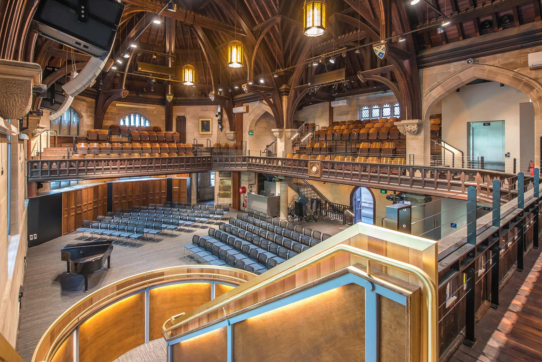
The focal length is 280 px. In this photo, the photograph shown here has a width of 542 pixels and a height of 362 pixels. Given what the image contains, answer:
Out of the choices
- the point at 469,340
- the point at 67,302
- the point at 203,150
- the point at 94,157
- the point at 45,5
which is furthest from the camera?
the point at 203,150

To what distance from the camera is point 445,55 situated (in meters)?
9.80

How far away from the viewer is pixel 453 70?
973 cm

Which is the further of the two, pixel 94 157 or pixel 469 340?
pixel 94 157

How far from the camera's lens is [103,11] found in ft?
10.5

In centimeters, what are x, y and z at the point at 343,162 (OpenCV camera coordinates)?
(287, -73, 1110)

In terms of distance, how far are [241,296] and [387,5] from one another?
33.5 feet

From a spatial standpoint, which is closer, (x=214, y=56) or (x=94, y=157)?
(x=94, y=157)

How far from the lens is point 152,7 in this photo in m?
10.7

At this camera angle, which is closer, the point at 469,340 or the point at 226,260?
the point at 469,340

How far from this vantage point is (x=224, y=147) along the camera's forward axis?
1823 centimetres

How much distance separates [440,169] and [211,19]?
37.4ft

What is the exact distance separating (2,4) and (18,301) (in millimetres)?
5478

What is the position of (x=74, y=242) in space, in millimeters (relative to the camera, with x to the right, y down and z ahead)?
(-8065, 2491, 11238)

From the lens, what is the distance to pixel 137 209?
15.4 m

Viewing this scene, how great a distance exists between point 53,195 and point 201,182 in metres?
10.9

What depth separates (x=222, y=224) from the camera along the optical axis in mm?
12865

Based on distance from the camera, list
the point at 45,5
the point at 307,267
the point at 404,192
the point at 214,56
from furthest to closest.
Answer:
the point at 214,56
the point at 404,192
the point at 45,5
the point at 307,267

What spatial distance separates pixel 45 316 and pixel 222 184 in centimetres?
1249

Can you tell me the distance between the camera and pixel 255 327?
86.1 inches

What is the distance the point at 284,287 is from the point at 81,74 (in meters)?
4.75

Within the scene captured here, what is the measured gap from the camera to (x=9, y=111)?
7.92 ft

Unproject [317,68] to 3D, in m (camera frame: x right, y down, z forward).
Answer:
(2.55, -6.19, 15.16)
